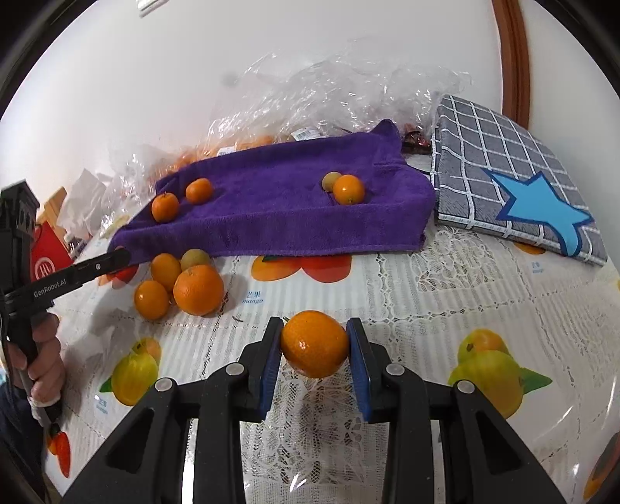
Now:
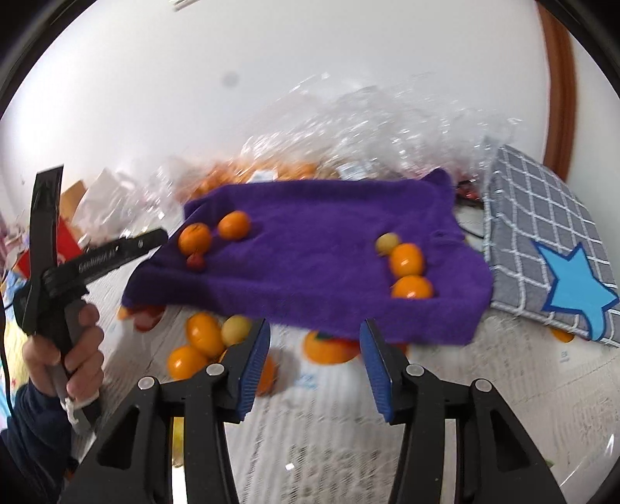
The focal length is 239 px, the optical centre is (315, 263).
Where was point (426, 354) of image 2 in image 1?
[370, 261]
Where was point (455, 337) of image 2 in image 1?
[397, 238]
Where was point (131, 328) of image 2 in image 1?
[110, 289]
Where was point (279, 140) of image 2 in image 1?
[240, 119]
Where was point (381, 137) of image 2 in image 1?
[331, 103]
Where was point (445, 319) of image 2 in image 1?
[381, 223]
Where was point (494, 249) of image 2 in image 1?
[439, 175]
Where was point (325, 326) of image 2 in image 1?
[271, 248]
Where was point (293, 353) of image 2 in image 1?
[242, 277]
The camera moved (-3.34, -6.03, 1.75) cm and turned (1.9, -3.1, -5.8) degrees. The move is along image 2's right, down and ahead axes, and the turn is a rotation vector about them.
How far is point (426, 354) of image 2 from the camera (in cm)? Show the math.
Same point in image 1: (370, 261)
Lens distortion: too large to triangulate
Estimated depth ≈ 16.1 cm
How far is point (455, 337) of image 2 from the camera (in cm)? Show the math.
Same point in image 1: (397, 238)
Lens distortion: too large to triangulate
Estimated depth ≈ 15.4 cm
